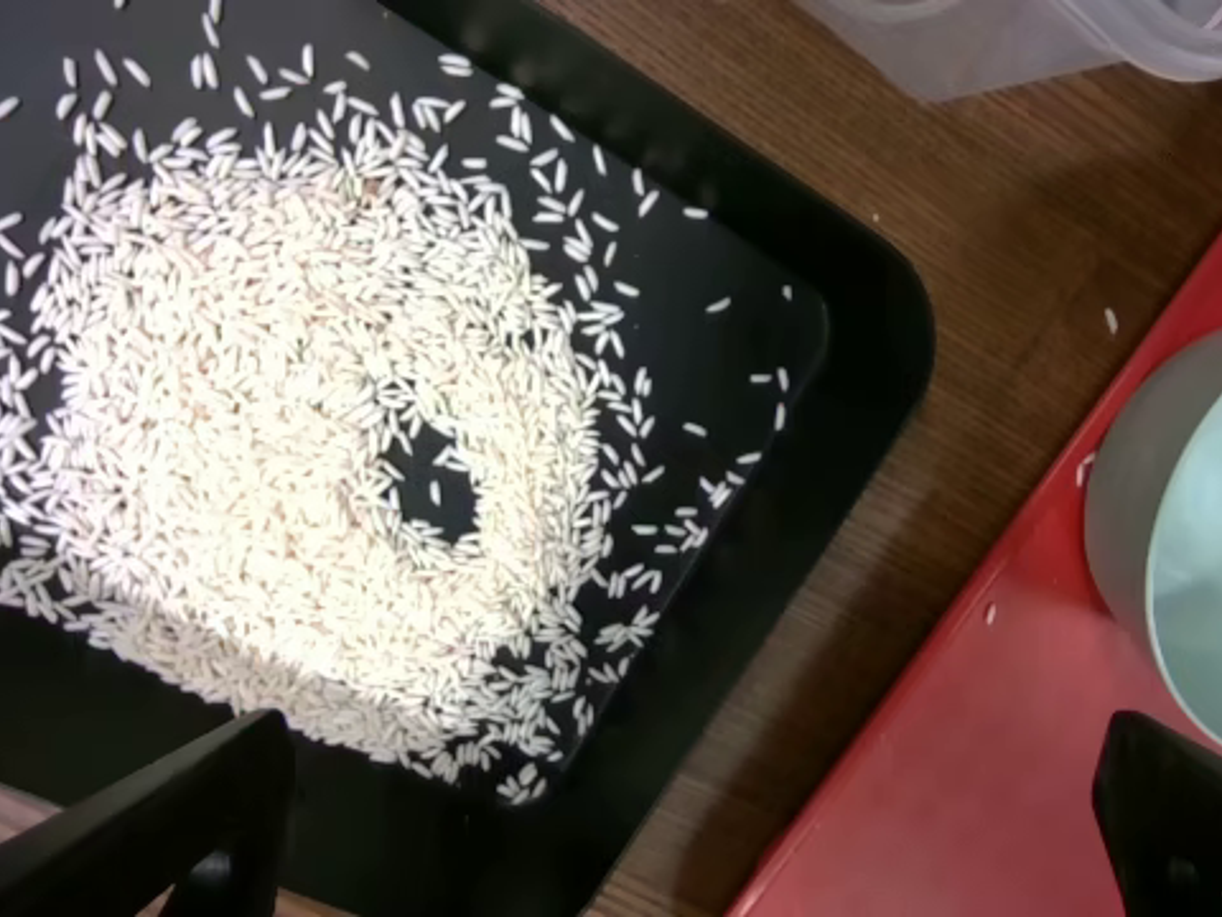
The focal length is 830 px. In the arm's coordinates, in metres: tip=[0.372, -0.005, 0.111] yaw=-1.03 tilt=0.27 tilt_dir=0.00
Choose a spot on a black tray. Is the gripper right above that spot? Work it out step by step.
Black tray: pixel (16, 704)
Spot straight below the gripper: (635, 489)
Gap right in the image ≈ -0.139 m
Gap up in the image ≈ -0.040 m
Image right, in the arm's axes = (cos(yaw), sin(yaw)) = (cos(-1.03), sin(-1.03)) = (0.515, -0.857)
Image up, in the arm's axes = (-sin(yaw), cos(yaw)) = (0.857, 0.515)
Move = gap right × image right + gap up × image up = -0.139 × (0.515, -0.857) + (-0.040) × (0.857, 0.515) = (-0.106, 0.099) m
Target = tip + move = (0.372, -0.005) + (-0.106, 0.099) = (0.266, 0.094) m
Distance to move = √((-0.106)² + 0.099²) = 0.145 m
Lined up (within 0.02 m)? 0.145 ≥ 0.02, so no
